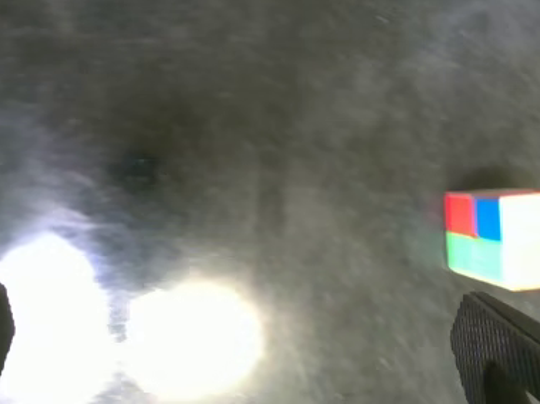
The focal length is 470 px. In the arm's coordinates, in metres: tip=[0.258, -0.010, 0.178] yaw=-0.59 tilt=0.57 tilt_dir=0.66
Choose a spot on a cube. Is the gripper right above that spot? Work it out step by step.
Cube: pixel (513, 238)
Spot straight below the gripper: (175, 218)
Gap right in the image ≈ 0.186 m
Gap up in the image ≈ -0.007 m
Image right, in the arm's axes = (cos(yaw), sin(yaw)) = (cos(-0.59), sin(-0.59)) = (0.831, -0.556)
Image up, in the arm's axes = (-sin(yaw), cos(yaw)) = (0.556, 0.831)
Move = gap right * image right + gap up * image up = 0.186 * (0.831, -0.556) + (-0.007) * (0.556, 0.831) = (0.151, -0.109) m
New position = tip + move = (0.258, -0.010) + (0.151, -0.109) = (0.409, -0.119) m
Distance to move = sqrt(0.151^2 + (-0.109)^2) = 0.186 m
Lined up (within 0.02 m)? 0.186 >= 0.02, so no
